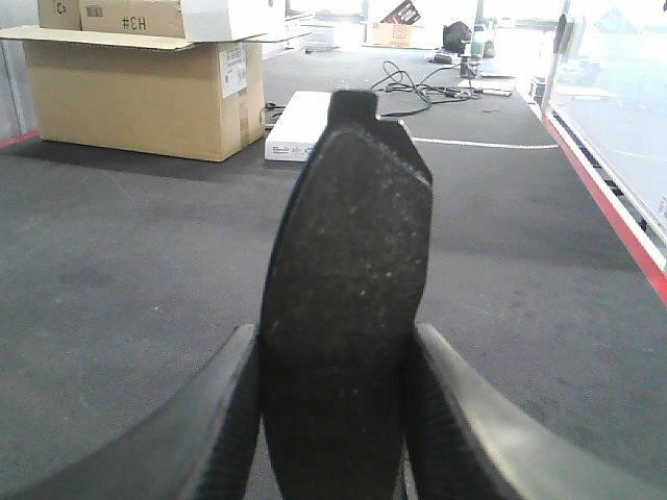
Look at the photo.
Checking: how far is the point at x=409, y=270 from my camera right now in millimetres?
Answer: 111 millimeters.
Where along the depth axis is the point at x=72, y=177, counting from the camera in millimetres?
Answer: 1008 millimeters.
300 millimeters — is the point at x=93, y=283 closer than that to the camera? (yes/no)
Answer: No.
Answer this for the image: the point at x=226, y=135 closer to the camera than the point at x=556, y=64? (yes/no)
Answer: Yes.
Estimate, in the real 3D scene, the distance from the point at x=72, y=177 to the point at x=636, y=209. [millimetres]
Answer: 1038 millimeters.
